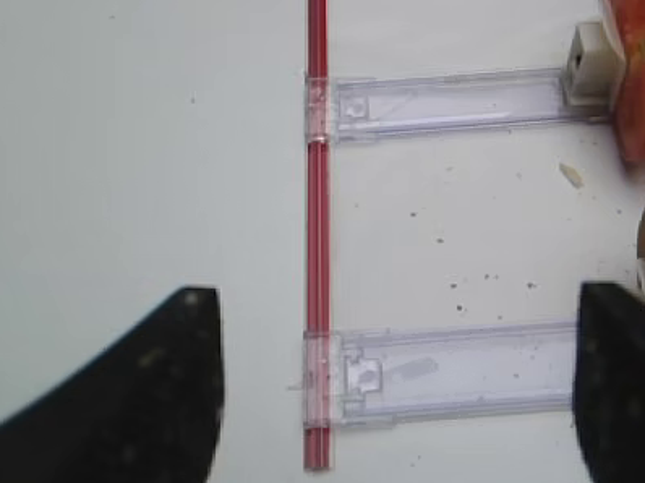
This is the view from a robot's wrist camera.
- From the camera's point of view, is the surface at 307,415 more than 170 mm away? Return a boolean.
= true
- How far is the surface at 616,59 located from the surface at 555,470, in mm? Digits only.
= 178
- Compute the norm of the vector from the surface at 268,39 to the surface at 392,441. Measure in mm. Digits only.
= 225
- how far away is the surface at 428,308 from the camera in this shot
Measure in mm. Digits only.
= 348
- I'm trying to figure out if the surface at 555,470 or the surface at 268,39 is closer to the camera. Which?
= surface at 555,470
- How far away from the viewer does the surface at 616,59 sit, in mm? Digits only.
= 344
